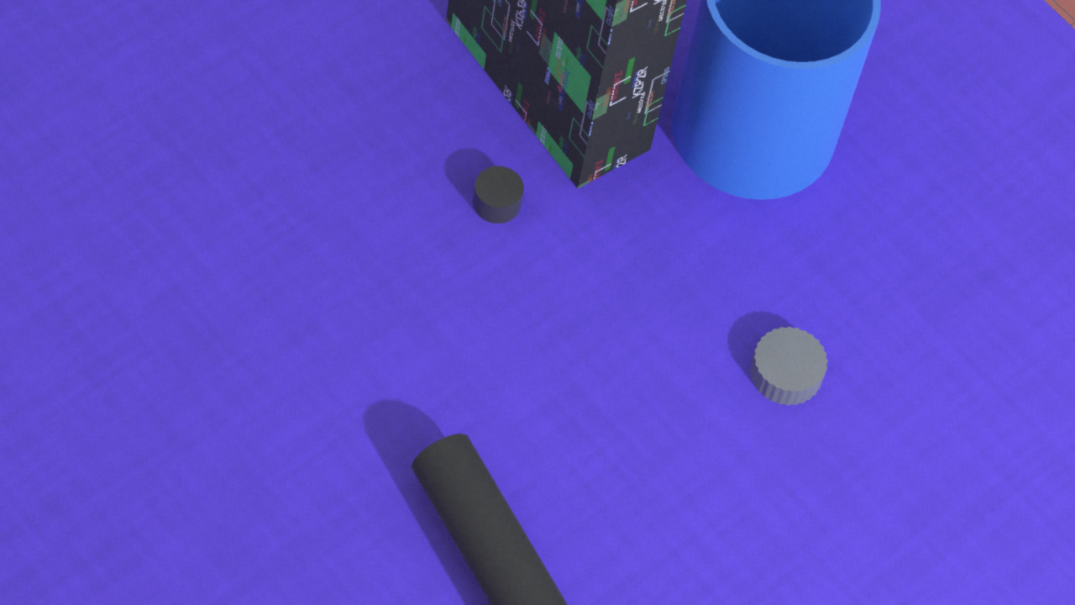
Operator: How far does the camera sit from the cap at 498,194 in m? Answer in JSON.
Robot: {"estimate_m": 1.173}
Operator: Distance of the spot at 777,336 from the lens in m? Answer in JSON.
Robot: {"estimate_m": 1.155}
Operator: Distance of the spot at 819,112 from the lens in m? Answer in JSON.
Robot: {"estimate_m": 1.150}
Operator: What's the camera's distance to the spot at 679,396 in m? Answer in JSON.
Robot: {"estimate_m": 1.150}
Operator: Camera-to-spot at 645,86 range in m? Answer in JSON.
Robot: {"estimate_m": 1.154}
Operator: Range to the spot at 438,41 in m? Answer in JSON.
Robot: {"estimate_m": 1.223}
